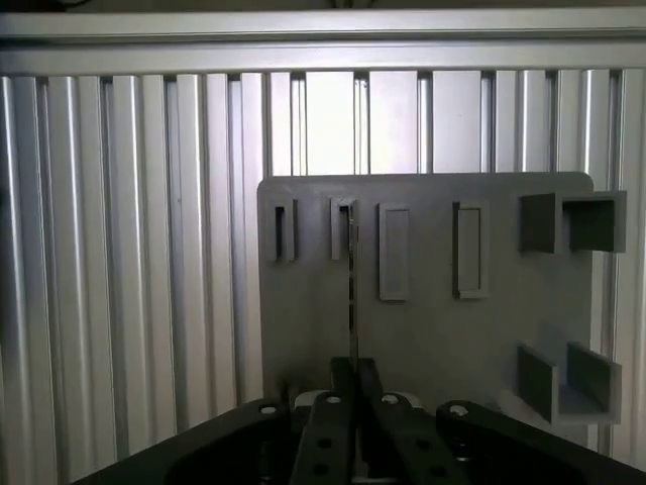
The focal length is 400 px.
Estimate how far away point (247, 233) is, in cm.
25.0
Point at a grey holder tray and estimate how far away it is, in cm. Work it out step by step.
Position in the image: (474, 262)
Edge pixels: (261, 299), (589, 299)
Apparent size = 589 - 261 = 328 px
Real size ~ 20.5 cm
Distance = focal length * real size / apparent size = 400 * 20.5 / 328 = 25.0 cm
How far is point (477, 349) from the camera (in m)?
0.247
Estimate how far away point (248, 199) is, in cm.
25.0
